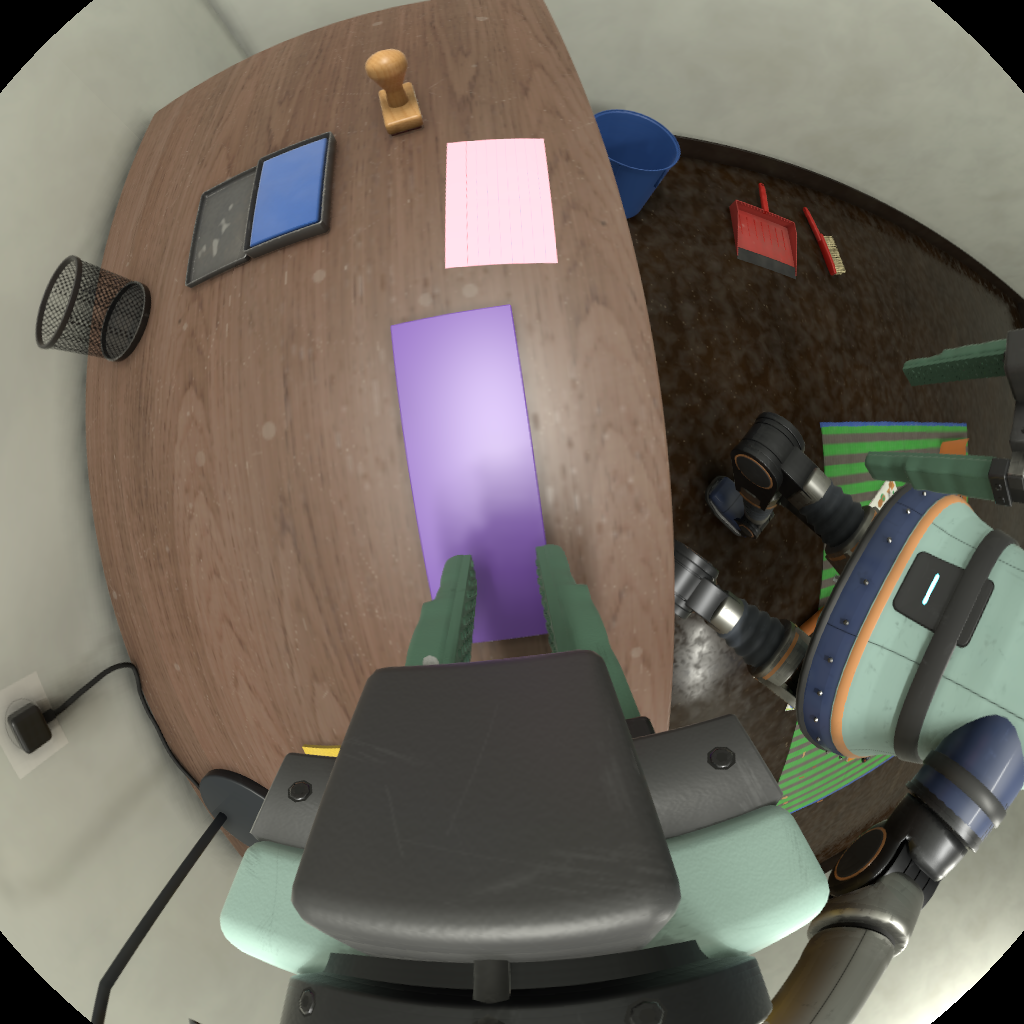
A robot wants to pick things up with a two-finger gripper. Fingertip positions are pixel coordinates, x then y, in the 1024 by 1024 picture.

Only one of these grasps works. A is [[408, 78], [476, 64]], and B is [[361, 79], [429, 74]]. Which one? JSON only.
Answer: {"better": "B", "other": "finger_hits_object"}

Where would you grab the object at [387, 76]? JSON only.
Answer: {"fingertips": [[359, 89], [424, 70]]}

